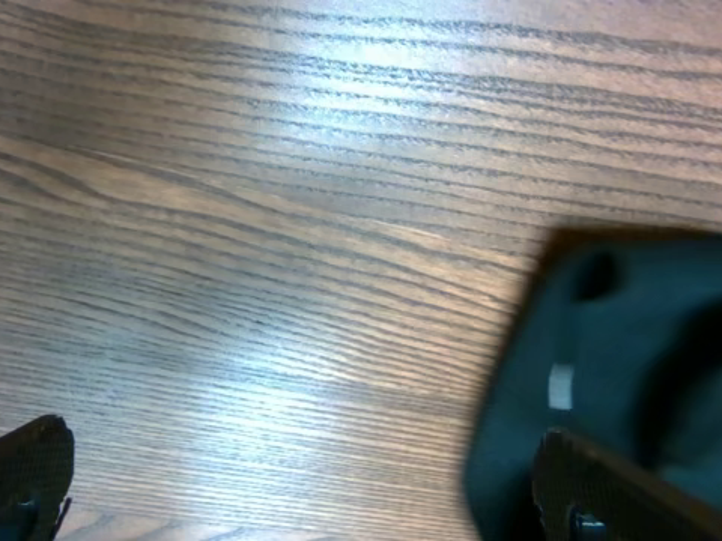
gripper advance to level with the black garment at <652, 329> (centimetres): 11.9
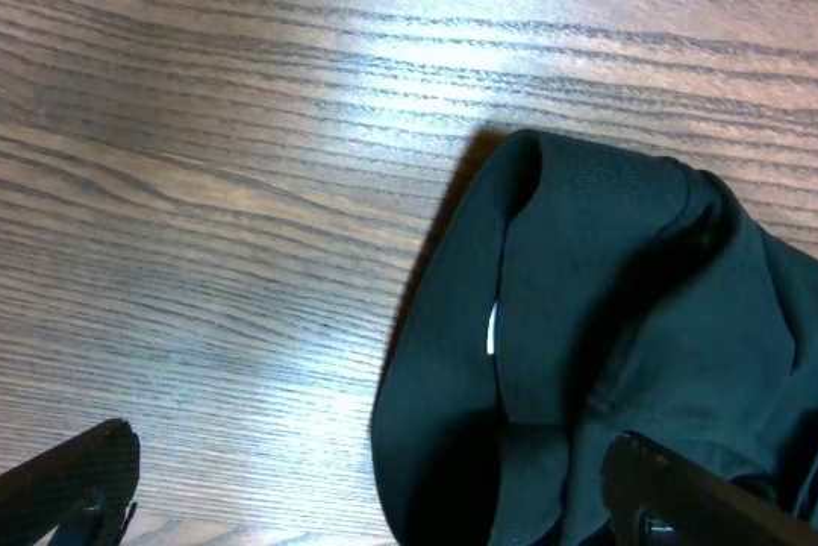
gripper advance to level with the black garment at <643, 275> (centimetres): 10.1
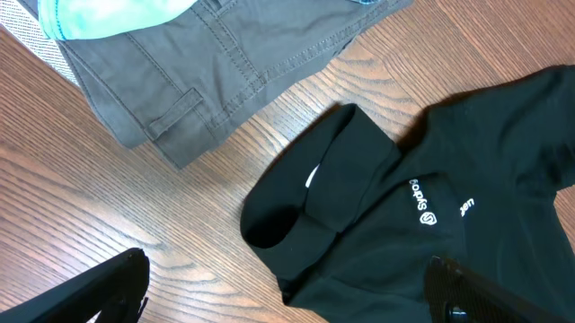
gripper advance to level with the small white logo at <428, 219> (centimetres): 18.2
